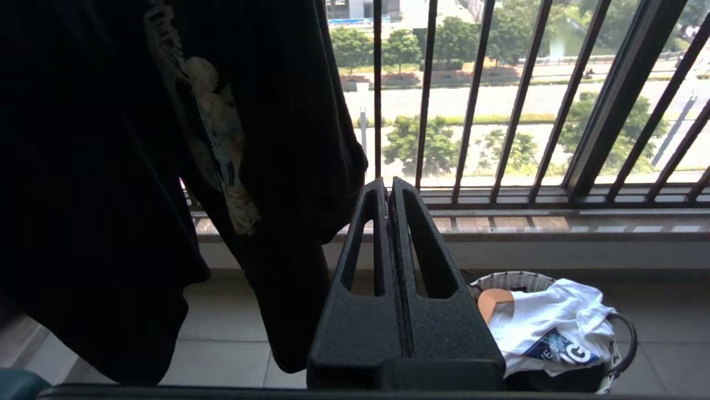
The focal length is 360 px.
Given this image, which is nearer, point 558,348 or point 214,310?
point 558,348

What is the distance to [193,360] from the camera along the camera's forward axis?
50.68 inches

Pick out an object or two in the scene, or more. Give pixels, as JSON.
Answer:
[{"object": "wooden hanger", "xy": [494, 303]}]

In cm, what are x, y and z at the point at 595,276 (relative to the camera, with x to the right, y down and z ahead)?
(94.7, 28.6, 138.9)

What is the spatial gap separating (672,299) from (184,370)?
5.798 ft

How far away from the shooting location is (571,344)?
32.62 inches

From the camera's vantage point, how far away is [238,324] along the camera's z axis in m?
1.37

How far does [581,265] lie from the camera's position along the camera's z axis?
135.8 centimetres

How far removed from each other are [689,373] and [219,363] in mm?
1532

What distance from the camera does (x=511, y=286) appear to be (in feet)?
3.38

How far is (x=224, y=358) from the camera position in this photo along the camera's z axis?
128.7 cm

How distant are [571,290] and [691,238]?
2.140 feet

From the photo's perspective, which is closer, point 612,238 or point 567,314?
point 567,314

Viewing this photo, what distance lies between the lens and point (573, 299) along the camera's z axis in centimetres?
92.4

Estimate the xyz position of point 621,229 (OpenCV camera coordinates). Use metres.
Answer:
(0.931, 0.092, 1.232)

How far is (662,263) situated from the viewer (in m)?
1.33

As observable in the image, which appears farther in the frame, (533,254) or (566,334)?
(533,254)

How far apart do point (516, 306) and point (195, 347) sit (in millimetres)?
1108
